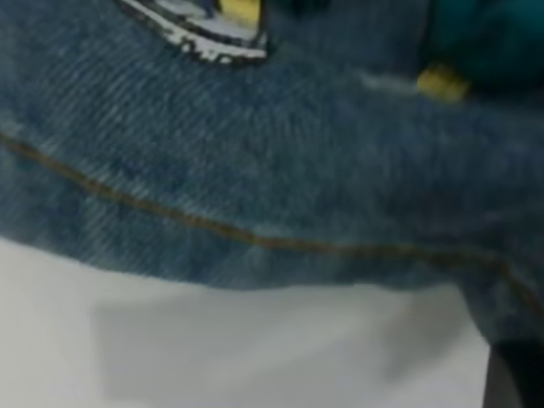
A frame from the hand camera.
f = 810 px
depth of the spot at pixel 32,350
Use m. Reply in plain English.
Looks like 0.188 m.
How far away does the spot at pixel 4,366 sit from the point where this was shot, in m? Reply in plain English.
The spot at pixel 4,366 sits about 0.192 m away.
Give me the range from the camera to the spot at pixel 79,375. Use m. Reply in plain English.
Somewhere near 0.187 m.
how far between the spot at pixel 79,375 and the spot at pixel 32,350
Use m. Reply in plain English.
It comes to 0.013 m.
